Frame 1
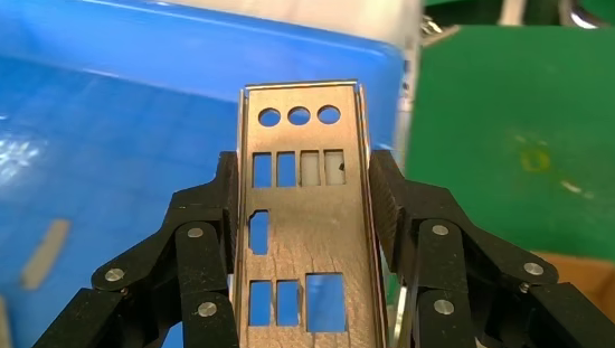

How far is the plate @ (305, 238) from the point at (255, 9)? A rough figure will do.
about 0.32 m
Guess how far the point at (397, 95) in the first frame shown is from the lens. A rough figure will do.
about 0.29 m
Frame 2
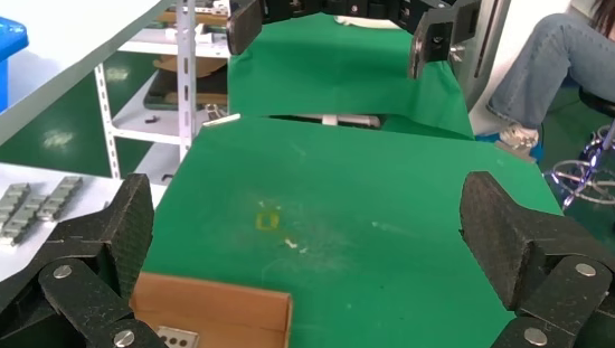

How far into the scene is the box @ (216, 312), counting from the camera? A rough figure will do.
about 0.54 m
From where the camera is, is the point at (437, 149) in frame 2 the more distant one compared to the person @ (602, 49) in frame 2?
nope
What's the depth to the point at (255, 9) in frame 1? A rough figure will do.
about 0.43 m
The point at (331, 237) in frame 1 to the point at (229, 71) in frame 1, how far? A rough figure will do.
about 0.20 m
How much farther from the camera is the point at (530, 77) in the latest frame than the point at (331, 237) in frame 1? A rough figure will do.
1.58 m
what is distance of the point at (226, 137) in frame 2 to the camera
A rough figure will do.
about 0.86 m
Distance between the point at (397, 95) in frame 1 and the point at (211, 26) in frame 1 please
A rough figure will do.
about 0.12 m
